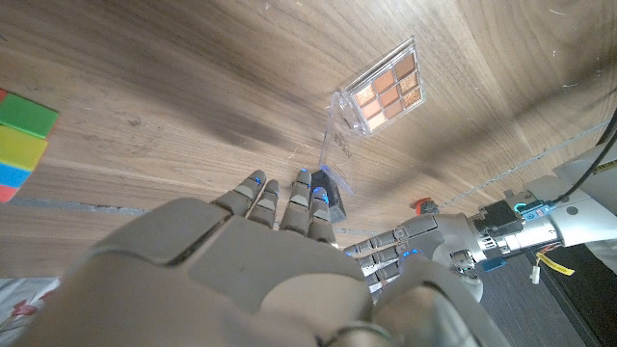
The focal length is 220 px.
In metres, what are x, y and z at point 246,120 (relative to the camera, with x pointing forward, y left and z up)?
(0.204, 0.062, 0.053)

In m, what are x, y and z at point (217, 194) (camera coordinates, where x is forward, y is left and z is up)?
(0.287, 0.126, -0.016)

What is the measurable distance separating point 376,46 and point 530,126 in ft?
1.017

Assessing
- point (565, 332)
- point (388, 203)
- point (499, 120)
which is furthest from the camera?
point (565, 332)

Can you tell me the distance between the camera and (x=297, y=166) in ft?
0.907

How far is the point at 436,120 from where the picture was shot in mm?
263

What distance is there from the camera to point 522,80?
9.39 inches

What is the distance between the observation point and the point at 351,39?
0.164 meters

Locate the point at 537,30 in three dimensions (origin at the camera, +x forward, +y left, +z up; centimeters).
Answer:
(19.3, -20.1, 12.5)

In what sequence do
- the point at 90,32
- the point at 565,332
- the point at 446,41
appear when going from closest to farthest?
the point at 90,32
the point at 446,41
the point at 565,332

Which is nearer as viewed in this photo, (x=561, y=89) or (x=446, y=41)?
(x=446, y=41)

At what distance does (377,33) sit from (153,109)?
187 mm

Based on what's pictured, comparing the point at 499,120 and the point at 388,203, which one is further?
the point at 388,203

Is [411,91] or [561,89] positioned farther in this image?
[561,89]

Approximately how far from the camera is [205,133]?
0.206 metres

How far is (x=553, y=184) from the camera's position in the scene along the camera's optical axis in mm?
238

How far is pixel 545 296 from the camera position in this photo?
136.6cm

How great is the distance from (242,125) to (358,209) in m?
0.290

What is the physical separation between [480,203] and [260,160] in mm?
597

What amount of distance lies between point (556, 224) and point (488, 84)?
0.156 metres

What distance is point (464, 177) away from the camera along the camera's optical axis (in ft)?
1.357

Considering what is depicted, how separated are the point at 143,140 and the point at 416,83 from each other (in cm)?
25.9

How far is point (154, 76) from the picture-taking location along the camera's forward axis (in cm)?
15.6
